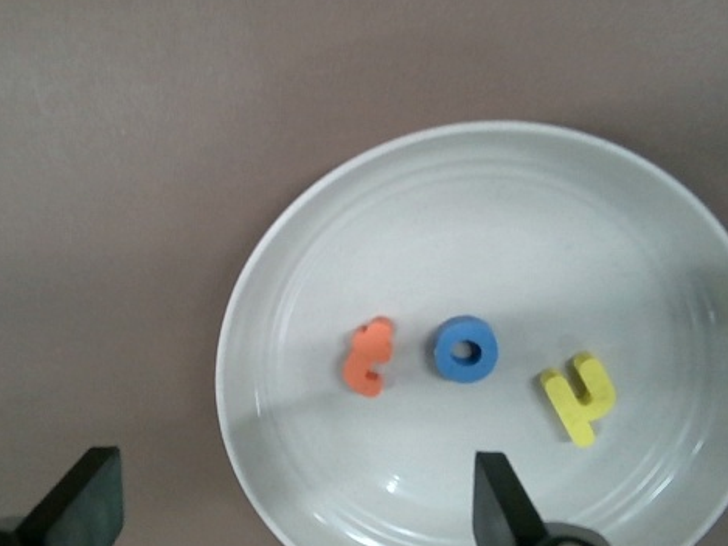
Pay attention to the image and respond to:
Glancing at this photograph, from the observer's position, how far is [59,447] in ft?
0.864

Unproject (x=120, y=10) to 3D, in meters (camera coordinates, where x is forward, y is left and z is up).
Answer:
(0.214, 0.090, 0.098)

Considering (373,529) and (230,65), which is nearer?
(230,65)

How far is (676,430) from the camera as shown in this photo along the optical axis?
0.774ft

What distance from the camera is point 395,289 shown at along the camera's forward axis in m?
0.232

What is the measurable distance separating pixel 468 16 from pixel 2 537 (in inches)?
7.93

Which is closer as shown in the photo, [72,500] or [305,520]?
[72,500]

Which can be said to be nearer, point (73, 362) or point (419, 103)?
point (419, 103)

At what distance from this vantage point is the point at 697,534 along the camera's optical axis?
0.231 meters

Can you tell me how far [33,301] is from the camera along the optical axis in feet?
0.808

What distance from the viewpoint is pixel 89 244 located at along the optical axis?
9.39 inches

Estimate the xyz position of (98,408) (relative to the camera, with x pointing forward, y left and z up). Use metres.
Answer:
(0.258, 0.115, -0.059)

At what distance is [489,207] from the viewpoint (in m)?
0.221

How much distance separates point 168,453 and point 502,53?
0.698 feet

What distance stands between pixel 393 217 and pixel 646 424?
0.128m

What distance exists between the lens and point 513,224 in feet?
0.732

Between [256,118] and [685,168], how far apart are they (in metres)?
0.159

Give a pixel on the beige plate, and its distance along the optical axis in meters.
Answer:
(354, 203), 0.217 meters
